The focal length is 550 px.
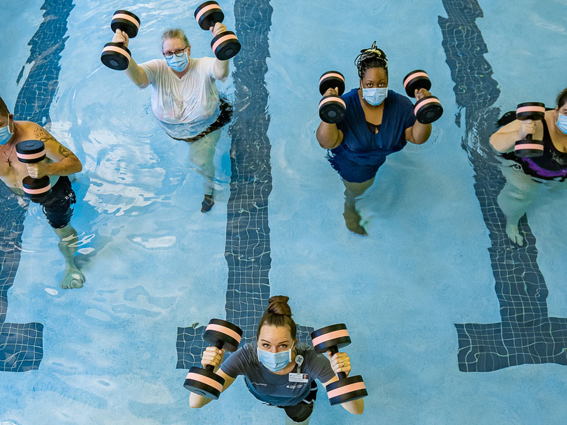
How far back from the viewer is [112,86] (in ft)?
20.2

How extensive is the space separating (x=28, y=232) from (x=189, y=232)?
1496 mm

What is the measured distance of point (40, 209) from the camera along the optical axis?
530 cm

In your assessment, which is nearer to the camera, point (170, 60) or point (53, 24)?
point (170, 60)

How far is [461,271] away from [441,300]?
343 mm

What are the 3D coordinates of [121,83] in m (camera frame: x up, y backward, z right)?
(1.44, -6.21, -1.80)

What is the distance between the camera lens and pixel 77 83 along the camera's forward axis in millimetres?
6221

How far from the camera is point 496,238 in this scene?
16.2 ft

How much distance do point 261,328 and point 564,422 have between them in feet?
8.49

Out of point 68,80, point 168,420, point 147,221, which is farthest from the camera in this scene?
point 68,80

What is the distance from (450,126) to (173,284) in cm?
317

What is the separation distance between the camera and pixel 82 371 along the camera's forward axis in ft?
14.4

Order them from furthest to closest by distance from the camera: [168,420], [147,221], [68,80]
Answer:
[68,80] > [147,221] > [168,420]

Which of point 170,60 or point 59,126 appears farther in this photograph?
point 59,126

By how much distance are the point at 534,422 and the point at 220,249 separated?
285cm

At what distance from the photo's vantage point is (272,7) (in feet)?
22.5

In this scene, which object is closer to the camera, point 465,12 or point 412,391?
point 412,391

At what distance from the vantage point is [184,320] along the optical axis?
4.61m

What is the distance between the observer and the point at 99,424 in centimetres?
412

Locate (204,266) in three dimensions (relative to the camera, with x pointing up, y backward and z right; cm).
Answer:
(-48, -490, -70)

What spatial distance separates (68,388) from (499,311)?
3494 millimetres

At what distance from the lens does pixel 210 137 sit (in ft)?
16.3

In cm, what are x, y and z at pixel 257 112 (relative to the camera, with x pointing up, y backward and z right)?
(106, -590, -28)
